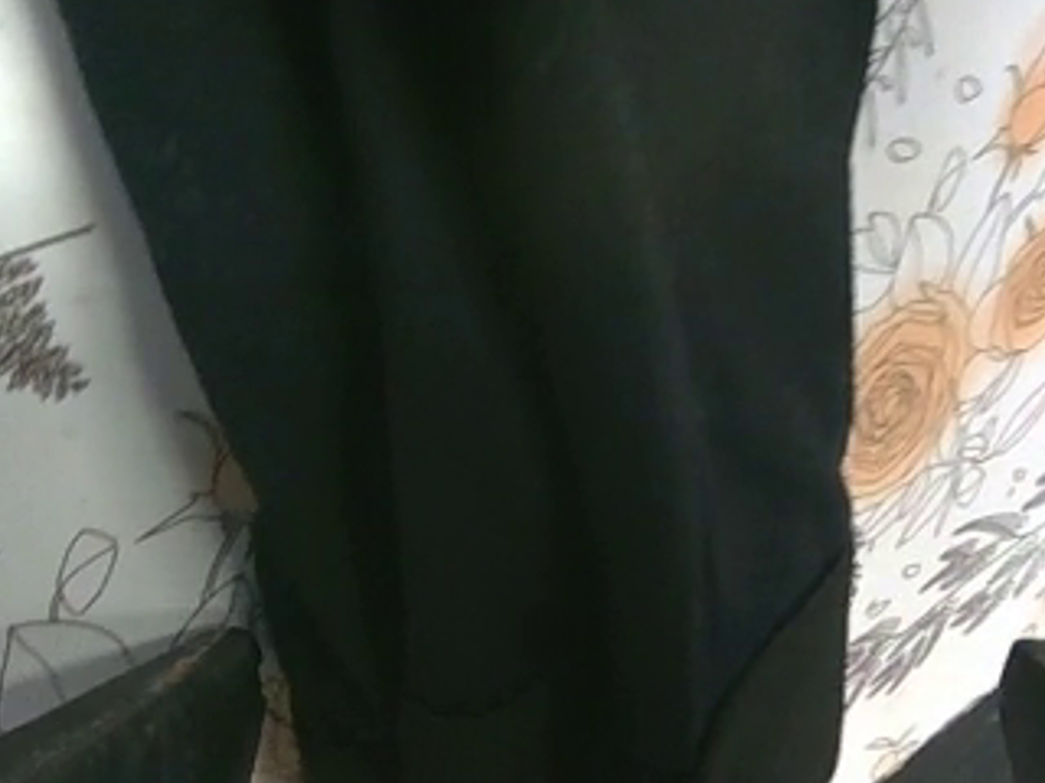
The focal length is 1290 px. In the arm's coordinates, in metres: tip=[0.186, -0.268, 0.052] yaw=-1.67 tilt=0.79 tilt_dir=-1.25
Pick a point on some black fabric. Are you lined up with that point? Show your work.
Black fabric: pixel (465, 17)
Spot straight below the gripper: (628, 665)
Offset right in the image: about -0.013 m
Offset up in the image: about 0.073 m
Image right, in the arm's axes = (cos(yaw), sin(yaw)) = (cos(-1.67), sin(-1.67)) = (-0.099, -0.995)
Image up, in the arm's axes = (-sin(yaw), cos(yaw)) = (0.995, -0.099)
Move = offset right * image right + offset up * image up = -0.013 * (-0.099, -0.995) + 0.073 * (0.995, -0.099) = (0.074, 0.006) m
New position = tip + move = (0.186, -0.268) + (0.074, 0.006) = (0.260, -0.262) m
Length of the move = sqrt(0.074^2 + 0.006^2) = 0.074 m
Lined up (within 0.02 m)? 0.074 >= 0.02, so no
